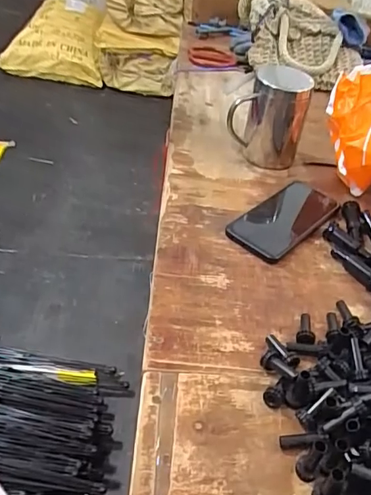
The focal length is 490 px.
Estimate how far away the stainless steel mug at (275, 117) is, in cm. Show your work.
Edge pixels: (281, 64), (252, 165)
True size ≈ 14.5 cm
Apparent size = √((281 - 252)² + (165 - 64)²) = 105 px
Depth = focal length · true size / apparent size = 490 · 14.5 / 105 = 67.7 cm
